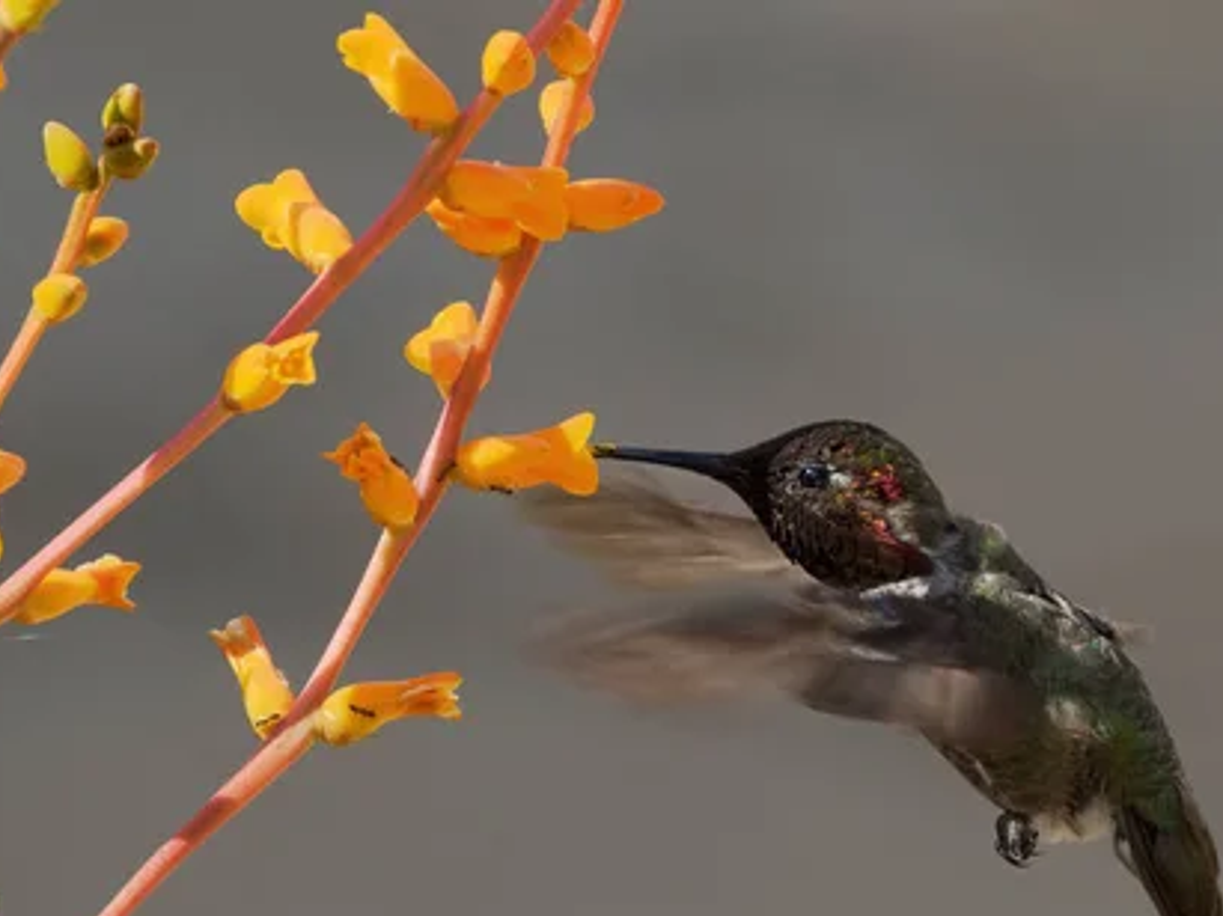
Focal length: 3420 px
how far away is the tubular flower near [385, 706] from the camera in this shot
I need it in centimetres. It's about 38.5 cm away.
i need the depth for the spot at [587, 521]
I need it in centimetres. 54.0 cm.
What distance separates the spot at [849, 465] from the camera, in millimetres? It's about 564 mm away.
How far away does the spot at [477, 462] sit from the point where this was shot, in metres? 0.387 m or so.
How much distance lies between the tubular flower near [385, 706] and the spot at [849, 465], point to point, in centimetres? Looks like 19.2 cm.
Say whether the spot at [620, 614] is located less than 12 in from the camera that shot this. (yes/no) no
